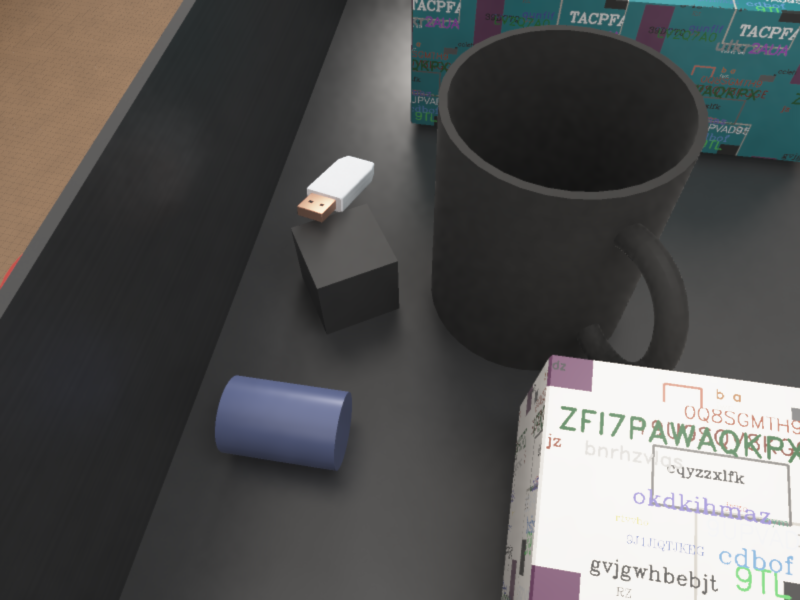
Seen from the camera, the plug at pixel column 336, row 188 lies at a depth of 27.8 cm.
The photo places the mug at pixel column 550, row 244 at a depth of 20.5 cm.
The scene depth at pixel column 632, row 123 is 24.7 cm.
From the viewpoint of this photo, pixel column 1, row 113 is 143.4 cm away.
